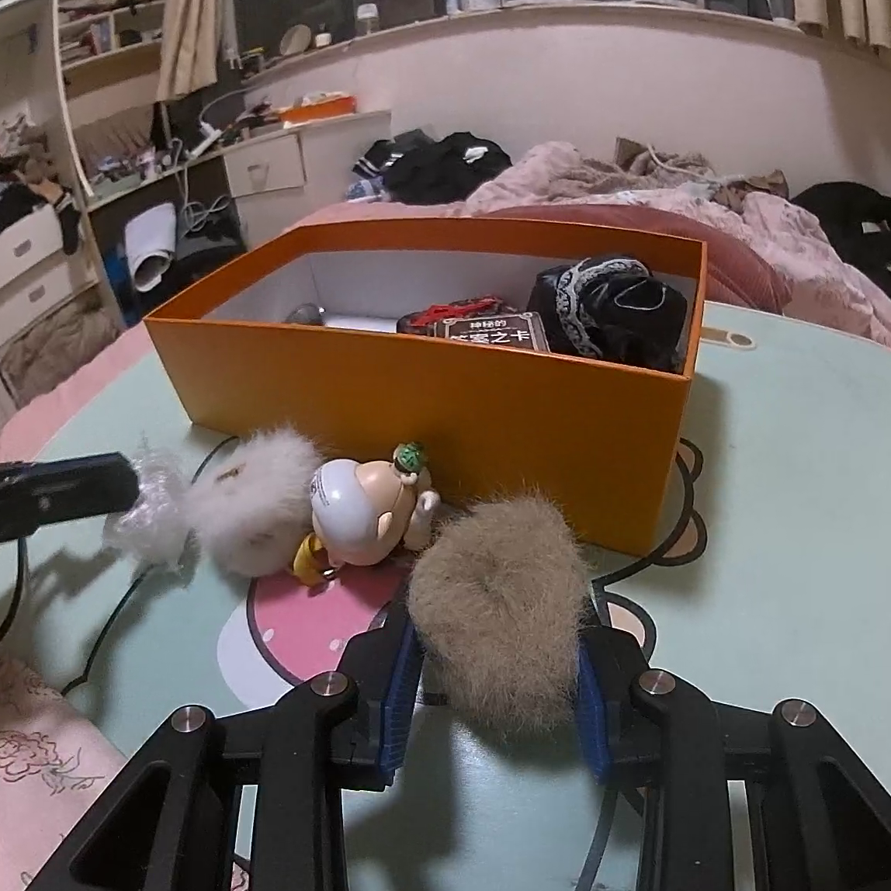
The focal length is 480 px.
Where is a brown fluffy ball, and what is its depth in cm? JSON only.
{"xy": [500, 610], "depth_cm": 9.3}
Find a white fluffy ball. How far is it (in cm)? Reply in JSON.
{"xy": [254, 504], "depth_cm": 13.5}
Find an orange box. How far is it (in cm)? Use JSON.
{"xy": [428, 399], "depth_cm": 13.2}
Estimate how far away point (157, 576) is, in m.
0.15
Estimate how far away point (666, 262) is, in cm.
18.5
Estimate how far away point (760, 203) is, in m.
0.79
